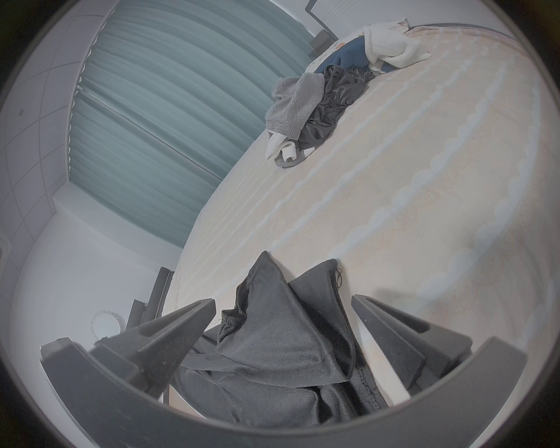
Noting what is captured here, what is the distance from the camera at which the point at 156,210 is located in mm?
1802

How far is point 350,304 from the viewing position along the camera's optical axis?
11.3cm

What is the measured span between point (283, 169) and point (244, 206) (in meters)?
0.166

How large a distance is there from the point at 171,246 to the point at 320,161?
286.9 cm

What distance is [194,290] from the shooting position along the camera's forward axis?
46.1 cm

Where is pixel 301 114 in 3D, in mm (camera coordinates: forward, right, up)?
(242, 41, 203)

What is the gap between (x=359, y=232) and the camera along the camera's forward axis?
0.140m

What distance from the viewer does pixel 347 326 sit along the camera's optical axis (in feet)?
0.337

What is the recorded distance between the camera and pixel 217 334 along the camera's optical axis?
21.6 centimetres

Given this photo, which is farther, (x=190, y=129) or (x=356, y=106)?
(x=190, y=129)

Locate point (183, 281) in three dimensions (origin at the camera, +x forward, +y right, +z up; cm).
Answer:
(69.1, -51.2, -30.6)

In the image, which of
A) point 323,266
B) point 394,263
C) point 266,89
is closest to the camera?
point 394,263

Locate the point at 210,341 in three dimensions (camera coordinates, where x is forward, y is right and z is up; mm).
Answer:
(223, -130, -219)

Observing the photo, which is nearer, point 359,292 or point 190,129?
point 359,292

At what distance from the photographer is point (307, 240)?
0.625 feet

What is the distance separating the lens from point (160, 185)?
1568 millimetres

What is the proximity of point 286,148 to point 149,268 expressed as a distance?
8.975 feet

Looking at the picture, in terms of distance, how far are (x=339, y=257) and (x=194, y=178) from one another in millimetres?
1868

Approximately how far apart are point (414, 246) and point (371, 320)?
7.4cm

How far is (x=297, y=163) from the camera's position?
0.315 metres

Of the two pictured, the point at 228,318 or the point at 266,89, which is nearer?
the point at 228,318

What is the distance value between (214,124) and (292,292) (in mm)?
1628

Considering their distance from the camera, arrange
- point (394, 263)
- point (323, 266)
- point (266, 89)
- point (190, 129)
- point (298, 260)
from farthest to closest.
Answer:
point (190, 129) > point (266, 89) > point (298, 260) > point (323, 266) > point (394, 263)
